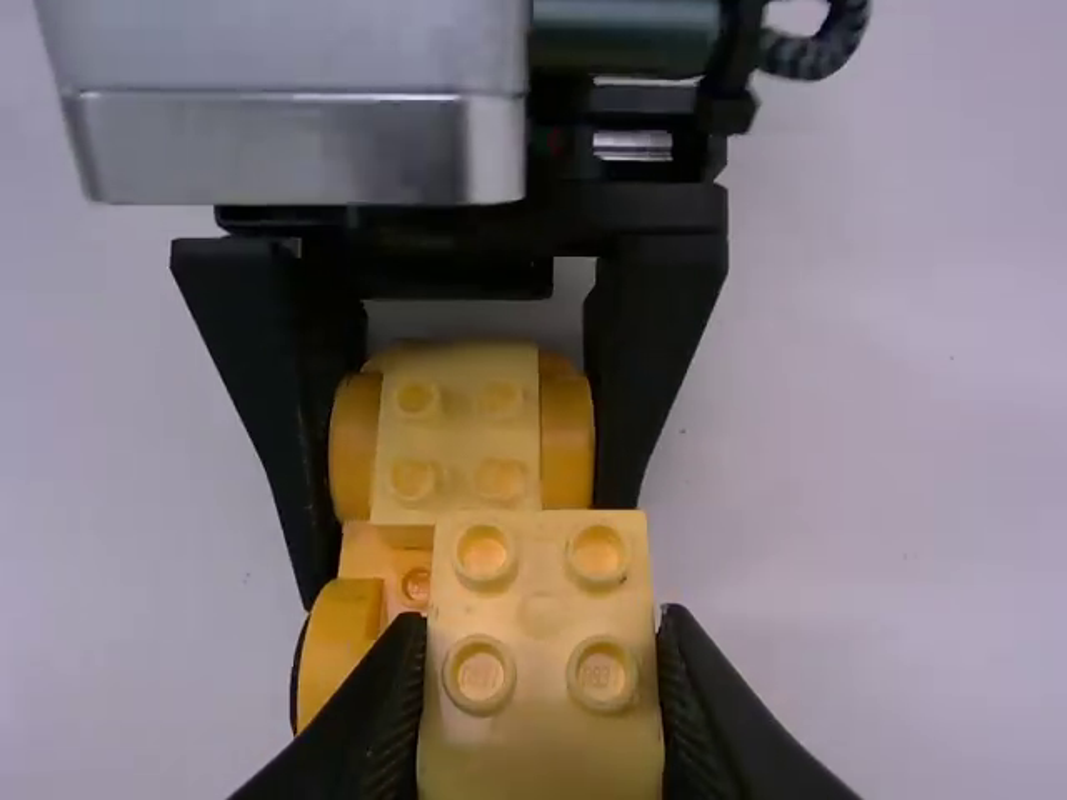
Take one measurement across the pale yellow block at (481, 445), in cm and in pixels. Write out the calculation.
Physical span ≈ 3.2 cm
Edge pixels: (377, 445), (539, 445)
Span in the image = 539 − 377 = 162 px
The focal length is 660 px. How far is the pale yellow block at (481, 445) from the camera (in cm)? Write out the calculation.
Depth = focal length × physical span ÷ span in the image = 660 × 3.2 ÷ 162 = 13.0 cm
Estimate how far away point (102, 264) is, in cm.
19.2
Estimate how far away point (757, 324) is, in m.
0.196
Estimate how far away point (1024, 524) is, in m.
0.172
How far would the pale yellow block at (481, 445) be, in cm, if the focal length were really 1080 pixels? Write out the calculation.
Depth = focal length × physical span ÷ span in the image = 1080 × 3.2 ÷ 162 = 21.3 cm
